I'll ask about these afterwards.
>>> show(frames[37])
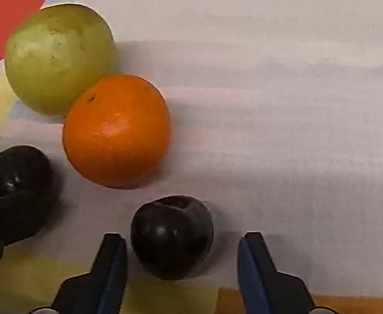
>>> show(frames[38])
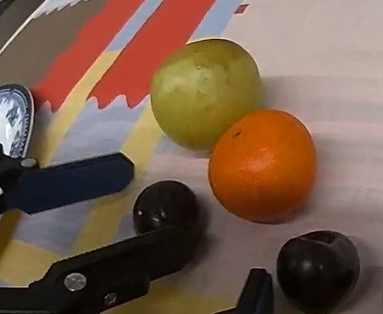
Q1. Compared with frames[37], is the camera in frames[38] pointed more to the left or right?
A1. left

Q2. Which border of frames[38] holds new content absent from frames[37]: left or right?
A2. left

